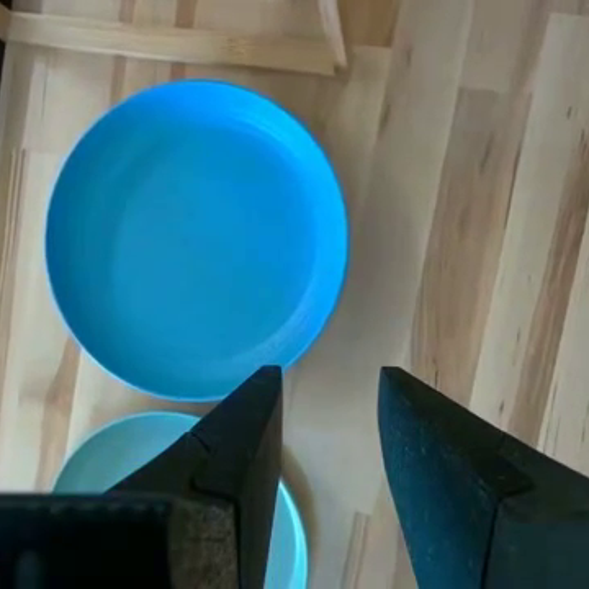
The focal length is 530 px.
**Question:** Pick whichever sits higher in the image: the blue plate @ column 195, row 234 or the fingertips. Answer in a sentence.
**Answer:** In the image, the blue plate @ column 195, row 234 appears higher than the fingertips.

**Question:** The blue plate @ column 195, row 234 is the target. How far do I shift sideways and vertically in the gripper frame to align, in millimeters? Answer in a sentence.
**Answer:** Move the gripper 73 mm left and 26 mm down.

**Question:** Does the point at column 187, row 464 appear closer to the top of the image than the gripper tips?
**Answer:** No.

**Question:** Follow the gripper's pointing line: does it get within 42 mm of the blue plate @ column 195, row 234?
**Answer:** no

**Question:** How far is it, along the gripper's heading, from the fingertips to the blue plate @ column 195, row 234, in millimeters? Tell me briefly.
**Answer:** 253 mm more.

